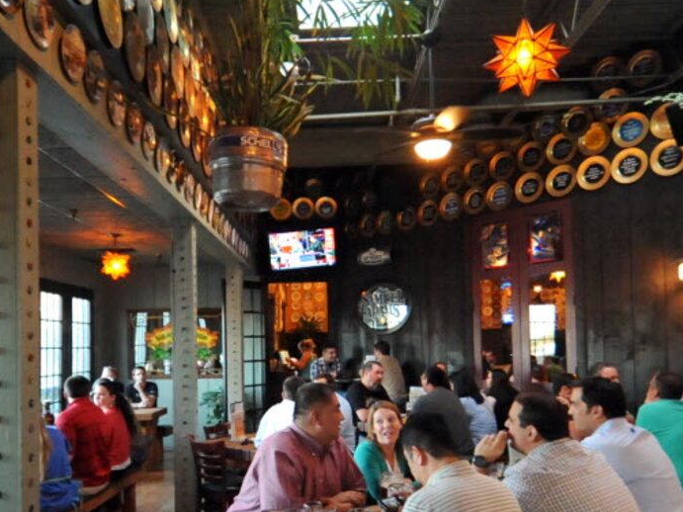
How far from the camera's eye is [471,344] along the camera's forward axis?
9.21 metres

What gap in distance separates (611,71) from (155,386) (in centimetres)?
721

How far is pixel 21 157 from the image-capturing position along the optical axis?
7.76 feet

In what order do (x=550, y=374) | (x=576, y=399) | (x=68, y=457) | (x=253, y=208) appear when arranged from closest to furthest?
(x=253, y=208) → (x=576, y=399) → (x=68, y=457) → (x=550, y=374)

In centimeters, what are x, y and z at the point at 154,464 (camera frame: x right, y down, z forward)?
(-249, 277, 847)

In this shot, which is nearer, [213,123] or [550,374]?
[213,123]

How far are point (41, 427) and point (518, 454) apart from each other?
2861 mm

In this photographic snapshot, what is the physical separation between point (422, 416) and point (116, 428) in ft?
13.5

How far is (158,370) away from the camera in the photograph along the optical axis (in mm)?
10998

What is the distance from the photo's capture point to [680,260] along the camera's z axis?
715 centimetres

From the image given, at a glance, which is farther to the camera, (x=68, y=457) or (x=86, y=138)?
(x=68, y=457)

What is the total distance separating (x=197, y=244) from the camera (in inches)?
246

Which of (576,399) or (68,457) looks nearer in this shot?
(576,399)

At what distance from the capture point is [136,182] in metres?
4.32

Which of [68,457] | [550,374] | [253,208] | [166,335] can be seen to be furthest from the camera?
[166,335]

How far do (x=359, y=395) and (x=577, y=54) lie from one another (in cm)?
454

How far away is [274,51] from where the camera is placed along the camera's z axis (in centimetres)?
291

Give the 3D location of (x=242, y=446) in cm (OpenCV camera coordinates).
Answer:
(-80, 153, 521)

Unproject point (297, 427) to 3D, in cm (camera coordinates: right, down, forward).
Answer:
(-21, 80, 303)

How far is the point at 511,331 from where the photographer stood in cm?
881

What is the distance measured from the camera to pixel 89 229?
7.55 metres

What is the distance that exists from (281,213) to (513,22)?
16.3 ft

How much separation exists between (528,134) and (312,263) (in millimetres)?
3783
